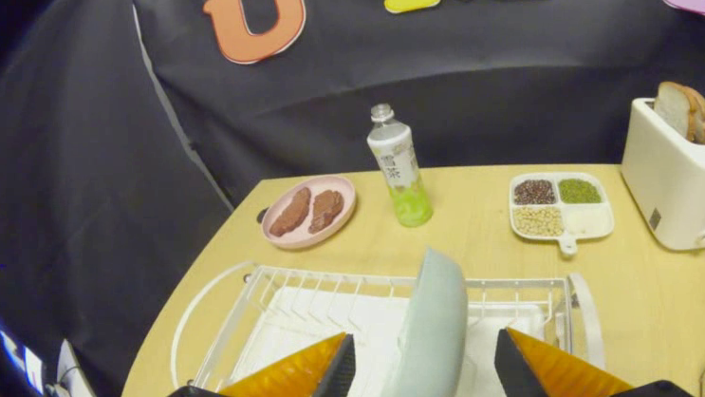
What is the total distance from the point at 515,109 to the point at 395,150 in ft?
1.084

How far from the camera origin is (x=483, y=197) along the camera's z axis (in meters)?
0.488

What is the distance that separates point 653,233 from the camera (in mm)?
264

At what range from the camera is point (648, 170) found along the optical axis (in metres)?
0.275

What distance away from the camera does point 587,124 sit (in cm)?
48.8

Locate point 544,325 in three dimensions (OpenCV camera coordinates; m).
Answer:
(0.199, 0.157, 0.253)

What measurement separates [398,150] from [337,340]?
0.322 metres

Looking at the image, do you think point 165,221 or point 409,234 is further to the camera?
point 165,221

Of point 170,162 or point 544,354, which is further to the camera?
point 170,162

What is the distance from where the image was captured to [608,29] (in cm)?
33.5

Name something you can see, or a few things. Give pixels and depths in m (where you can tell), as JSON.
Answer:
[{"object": "wooden table", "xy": [663, 296], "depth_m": 0.202}, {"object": "white wire dish rack", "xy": [265, 310]}, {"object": "clear bottle", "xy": [400, 168]}, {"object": "pale grey-blue plate", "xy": [421, 368]}]

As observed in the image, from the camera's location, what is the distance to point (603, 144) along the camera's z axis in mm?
496

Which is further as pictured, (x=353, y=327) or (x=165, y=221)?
(x=165, y=221)

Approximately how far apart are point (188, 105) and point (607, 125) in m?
1.070

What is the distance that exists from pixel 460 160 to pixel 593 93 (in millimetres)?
354

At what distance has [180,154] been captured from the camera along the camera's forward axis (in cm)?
79.3

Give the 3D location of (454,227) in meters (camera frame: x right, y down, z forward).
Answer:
(0.156, 0.050, 0.448)

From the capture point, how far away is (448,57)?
0.526 m
